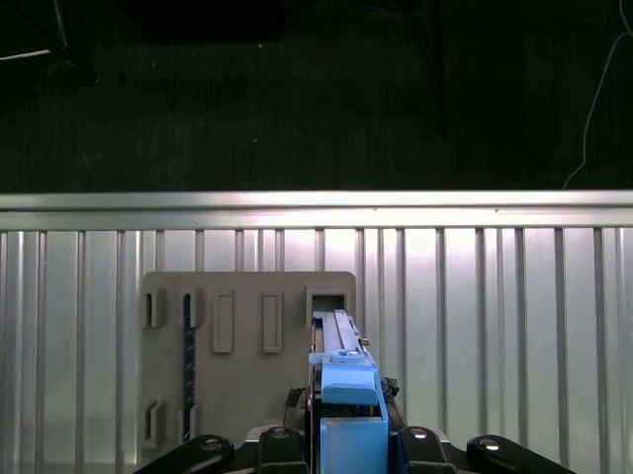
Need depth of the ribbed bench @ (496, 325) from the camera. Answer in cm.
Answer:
38.5 cm.
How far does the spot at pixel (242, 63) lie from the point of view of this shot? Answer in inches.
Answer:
48.0 in.
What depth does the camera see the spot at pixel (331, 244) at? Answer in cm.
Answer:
38.8 cm.
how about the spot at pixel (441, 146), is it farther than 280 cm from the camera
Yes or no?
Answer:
No.
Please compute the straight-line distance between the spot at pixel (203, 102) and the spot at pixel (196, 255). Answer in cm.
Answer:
96.7 cm.
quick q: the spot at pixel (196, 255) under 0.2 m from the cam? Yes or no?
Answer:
No.
